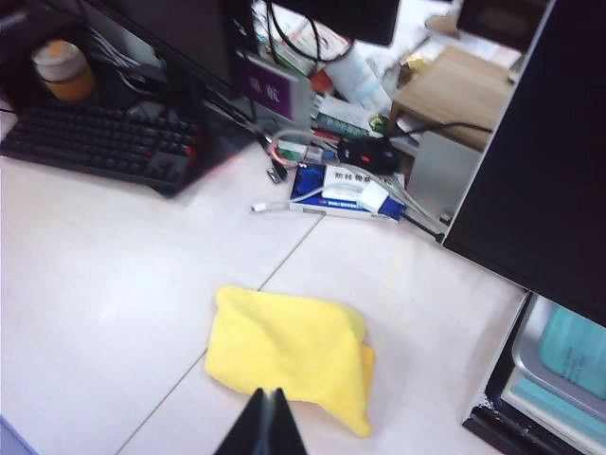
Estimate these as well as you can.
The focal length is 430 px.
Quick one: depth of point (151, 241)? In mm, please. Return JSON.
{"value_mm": 700}
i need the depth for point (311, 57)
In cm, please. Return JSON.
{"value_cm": 76.1}
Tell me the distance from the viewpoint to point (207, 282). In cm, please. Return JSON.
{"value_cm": 65.7}
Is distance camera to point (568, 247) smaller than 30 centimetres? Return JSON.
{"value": false}
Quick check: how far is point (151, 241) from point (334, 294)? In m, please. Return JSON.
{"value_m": 0.310}
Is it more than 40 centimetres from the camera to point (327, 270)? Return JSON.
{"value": true}
